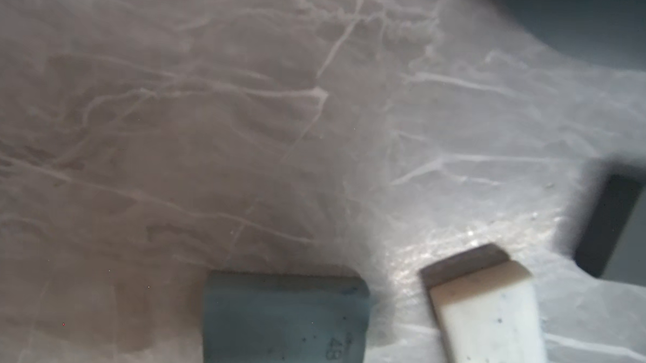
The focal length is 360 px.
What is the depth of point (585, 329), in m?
0.109
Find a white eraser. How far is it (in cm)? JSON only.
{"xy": [484, 306], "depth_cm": 9.4}
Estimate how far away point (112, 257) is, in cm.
10.0
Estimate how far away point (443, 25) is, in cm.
8.3
